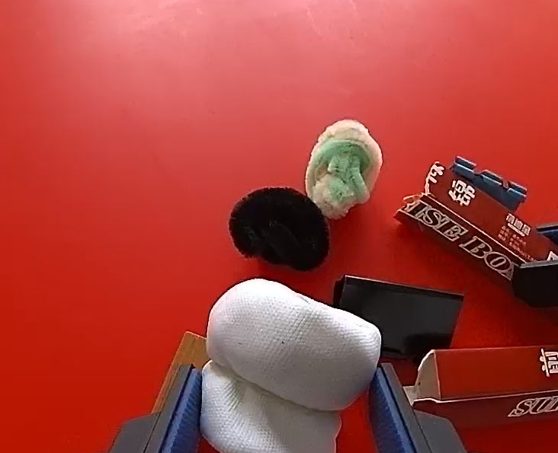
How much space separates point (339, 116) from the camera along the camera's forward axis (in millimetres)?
198

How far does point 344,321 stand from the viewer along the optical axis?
0.359ft

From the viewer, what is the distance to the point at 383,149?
0.630ft

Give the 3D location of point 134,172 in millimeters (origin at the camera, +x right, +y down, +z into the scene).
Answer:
(-55, -21, 172)

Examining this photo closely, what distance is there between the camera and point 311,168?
168 millimetres

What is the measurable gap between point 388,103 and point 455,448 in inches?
6.40

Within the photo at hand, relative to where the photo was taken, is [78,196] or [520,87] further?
[520,87]

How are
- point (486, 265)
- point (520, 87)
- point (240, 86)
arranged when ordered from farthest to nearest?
point (520, 87)
point (240, 86)
point (486, 265)

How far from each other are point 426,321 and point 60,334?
0.12 metres

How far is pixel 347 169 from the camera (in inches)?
6.41

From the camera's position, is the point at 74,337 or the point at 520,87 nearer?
the point at 74,337

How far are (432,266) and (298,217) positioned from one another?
0.06 m

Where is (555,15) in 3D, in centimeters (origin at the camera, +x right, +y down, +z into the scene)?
(21.0, -16.8, 28.9)

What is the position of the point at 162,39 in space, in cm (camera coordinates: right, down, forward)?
(-5.7, -9.3, 21.4)

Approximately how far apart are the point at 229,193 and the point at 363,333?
0.271ft

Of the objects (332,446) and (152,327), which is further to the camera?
(152,327)

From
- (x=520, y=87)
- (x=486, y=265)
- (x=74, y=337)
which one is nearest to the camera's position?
(x=74, y=337)

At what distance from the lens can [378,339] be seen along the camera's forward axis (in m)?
0.11

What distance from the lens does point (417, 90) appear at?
214mm

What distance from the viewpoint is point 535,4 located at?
0.29m

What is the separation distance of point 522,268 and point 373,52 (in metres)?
0.13

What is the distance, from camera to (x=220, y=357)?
4.34 inches

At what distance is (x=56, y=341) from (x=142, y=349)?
0.098 ft
